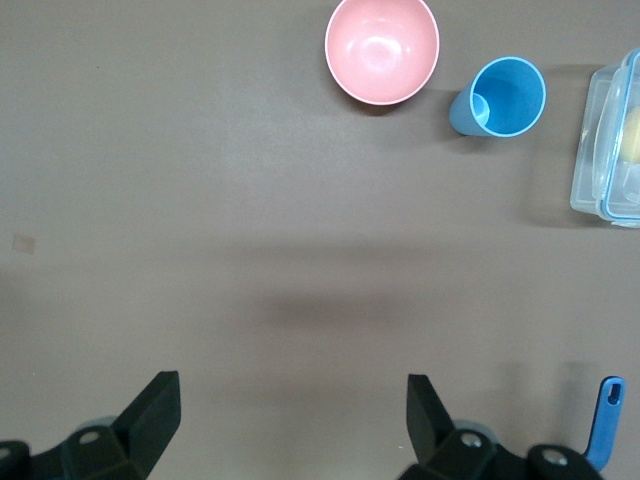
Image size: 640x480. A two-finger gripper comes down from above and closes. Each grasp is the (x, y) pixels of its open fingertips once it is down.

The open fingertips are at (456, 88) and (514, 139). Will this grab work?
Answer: Yes

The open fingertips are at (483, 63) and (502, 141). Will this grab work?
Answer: Yes

